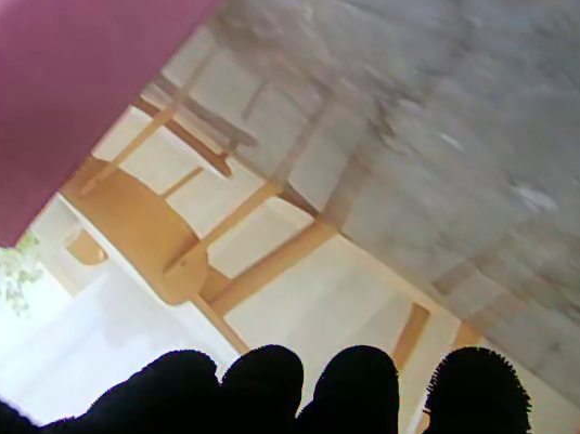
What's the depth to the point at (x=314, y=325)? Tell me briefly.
It's 42.8 cm away.
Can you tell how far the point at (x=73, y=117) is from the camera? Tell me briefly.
Approximately 14.8 cm.
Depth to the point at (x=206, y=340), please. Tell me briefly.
Approximately 42.1 cm.
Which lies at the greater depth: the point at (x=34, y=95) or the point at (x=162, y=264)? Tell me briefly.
The point at (x=162, y=264) is further.
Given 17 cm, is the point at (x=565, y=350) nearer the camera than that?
Nope.
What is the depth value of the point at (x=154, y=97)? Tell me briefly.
That's 53.2 cm.
